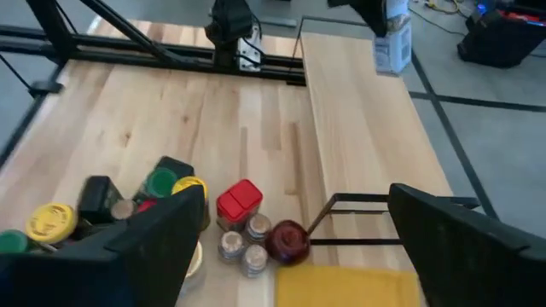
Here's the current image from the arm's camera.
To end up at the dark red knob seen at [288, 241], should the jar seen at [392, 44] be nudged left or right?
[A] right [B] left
B

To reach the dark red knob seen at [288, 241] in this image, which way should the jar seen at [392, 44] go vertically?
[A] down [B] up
A

